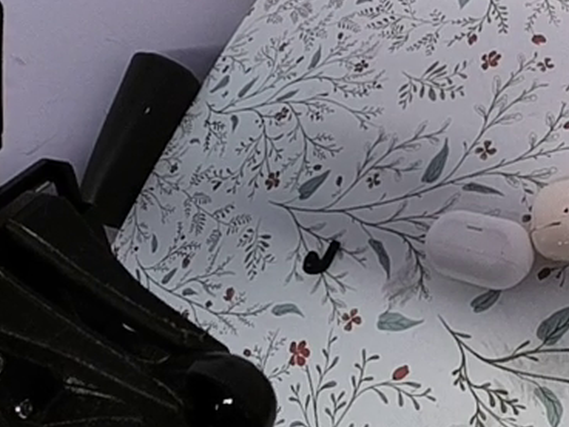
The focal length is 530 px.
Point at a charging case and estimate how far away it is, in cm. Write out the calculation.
Location: (475, 248)
Edge pixels: (471, 282), (488, 217)
Apparent size = √((488 − 471)² + (282 − 217)²) = 67 px
Physical size ≈ 3.7 cm
Depth = focal length × physical size / apparent size = 530 × 3.7 / 67 = 29.3 cm
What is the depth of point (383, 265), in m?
0.340
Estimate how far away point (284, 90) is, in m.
0.508
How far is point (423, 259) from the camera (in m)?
0.324
